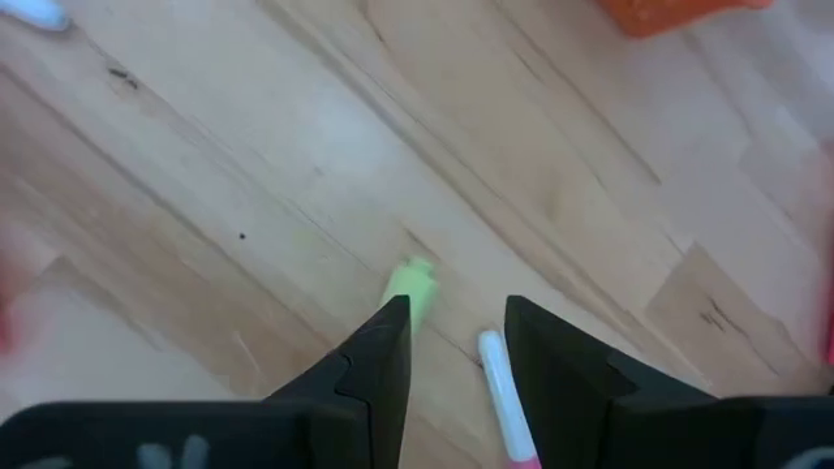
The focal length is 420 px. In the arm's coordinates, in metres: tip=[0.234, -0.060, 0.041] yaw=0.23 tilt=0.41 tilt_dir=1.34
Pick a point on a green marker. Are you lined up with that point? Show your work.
Green marker: pixel (412, 282)
Where the gripper would land: (416, 283)
Offset right in the image ≈ -0.002 m
Offset up in the image ≈ 0.000 m
Image right, in the arm's axes = (cos(yaw), sin(yaw)) = (cos(0.23), sin(0.23)) = (0.974, 0.228)
Image up, in the arm's axes = (-sin(yaw), cos(yaw)) = (-0.228, 0.974)
Move = offset right · image right + offset up · image up = -0.002 · (0.974, 0.228) + 0.000 · (-0.228, 0.974) = (-0.002, 0.000) m
Goal = tip + move = (0.234, -0.060) + (-0.002, 0.000) = (0.232, -0.060) m
Distance to move = √((-0.002)² + 0.000²) = 0.002 m
Lined up (within 0.02 m)? 0.002 < 0.02, so yes
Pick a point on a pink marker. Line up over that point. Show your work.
Pink marker: pixel (519, 444)
Where the gripper would land: (416, 283)
Offset right in the image ≈ 0.040 m
Offset up in the image ≈ -0.064 m
Image right, in the arm's axes = (cos(yaw), sin(yaw)) = (cos(0.23), sin(0.23)) = (0.974, 0.228)
Image up, in the arm's axes = (-sin(yaw), cos(yaw)) = (-0.228, 0.974)
Move = offset right · image right + offset up · image up = 0.040 · (0.974, 0.228) + (-0.064) · (-0.228, 0.974) = (0.054, -0.053) m
Goal = tip + move = (0.234, -0.060) + (0.054, -0.053) = (0.288, -0.113) m
Distance to move = √(0.054² + (-0.053)²) = 0.076 m
Lined up already (within 0.02 m)? 0.076 ≥ 0.02, so no
